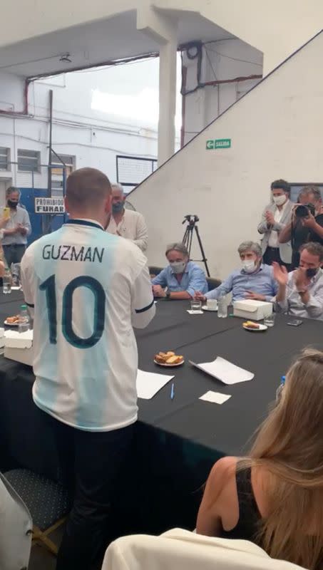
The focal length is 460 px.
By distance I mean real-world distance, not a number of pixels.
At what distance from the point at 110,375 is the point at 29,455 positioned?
75 centimetres

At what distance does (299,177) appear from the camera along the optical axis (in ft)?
16.2

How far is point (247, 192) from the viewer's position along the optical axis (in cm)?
538

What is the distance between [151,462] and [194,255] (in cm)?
452

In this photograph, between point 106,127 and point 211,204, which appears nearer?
point 211,204

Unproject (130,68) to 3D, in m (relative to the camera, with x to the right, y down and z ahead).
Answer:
(-0.71, -4.89, 10.47)

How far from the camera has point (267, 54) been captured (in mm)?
5293

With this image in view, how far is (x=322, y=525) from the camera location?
900mm

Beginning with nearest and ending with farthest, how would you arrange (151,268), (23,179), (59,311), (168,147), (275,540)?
(275,540), (59,311), (151,268), (168,147), (23,179)

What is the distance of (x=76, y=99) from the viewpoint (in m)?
9.82

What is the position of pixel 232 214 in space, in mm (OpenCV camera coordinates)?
(850, -837, 5527)

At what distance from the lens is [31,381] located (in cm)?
191

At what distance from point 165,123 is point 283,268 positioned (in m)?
3.54

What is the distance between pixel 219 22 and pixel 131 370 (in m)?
5.37

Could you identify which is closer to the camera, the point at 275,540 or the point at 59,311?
the point at 275,540

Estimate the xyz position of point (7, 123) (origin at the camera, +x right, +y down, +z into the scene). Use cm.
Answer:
(-289, -303, 870)

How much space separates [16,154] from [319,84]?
608cm

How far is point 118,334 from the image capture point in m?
1.47

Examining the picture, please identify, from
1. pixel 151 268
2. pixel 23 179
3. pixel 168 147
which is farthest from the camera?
pixel 23 179

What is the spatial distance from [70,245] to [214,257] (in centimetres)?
442

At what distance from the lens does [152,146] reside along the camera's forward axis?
39.0ft

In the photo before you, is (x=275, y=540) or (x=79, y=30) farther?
(x=79, y=30)

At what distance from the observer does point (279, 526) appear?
0.92 metres
